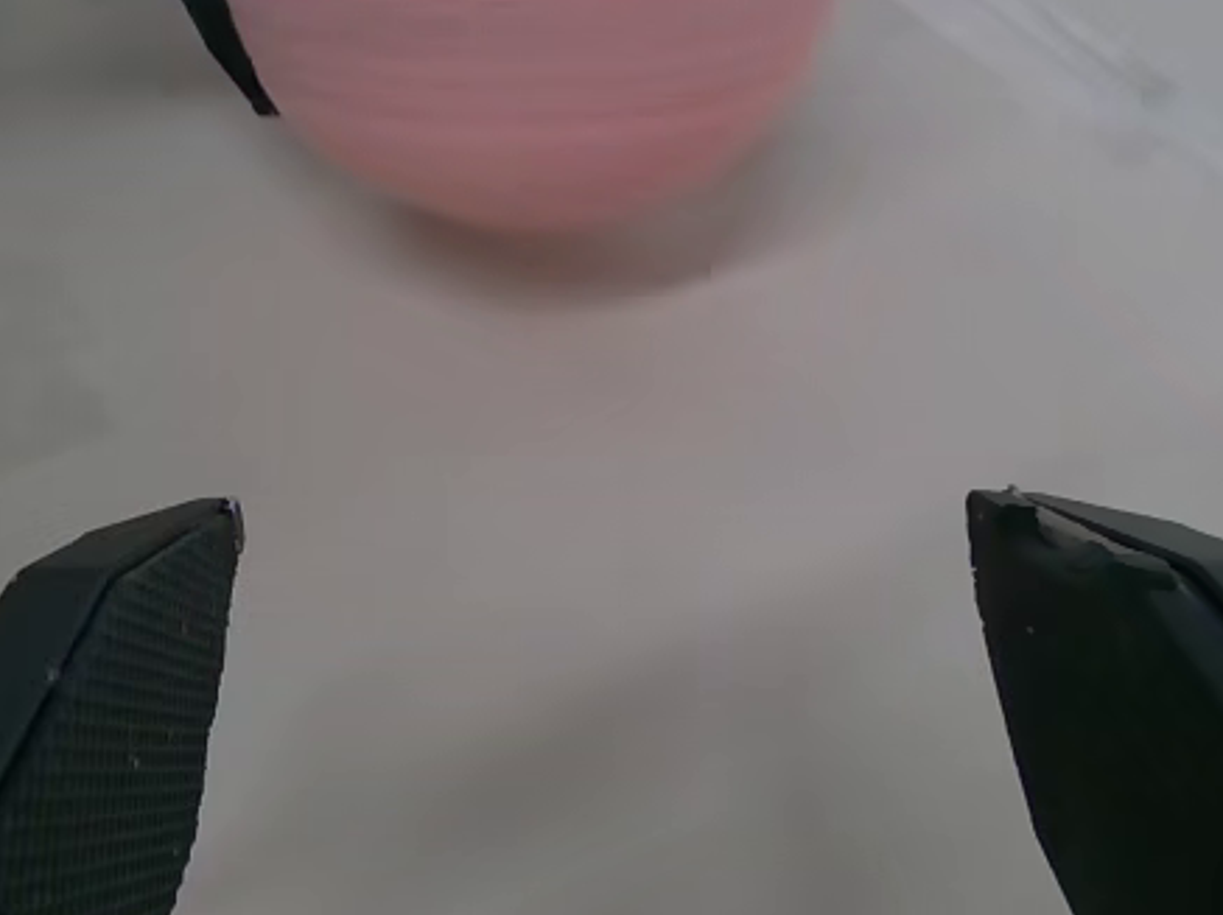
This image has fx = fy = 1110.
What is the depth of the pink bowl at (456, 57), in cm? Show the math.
Real span ≈ 11.9 cm
Endpoints: (253, 57), (810, 57)
Span in pixels = 810 − 253 = 557 px
Distance from the camera = focal length × real span / span in pixels = 1110 × 11.9 / 557 = 23.7 cm
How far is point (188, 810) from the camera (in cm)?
8.6
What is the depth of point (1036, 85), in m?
0.366
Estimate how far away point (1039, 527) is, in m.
0.088
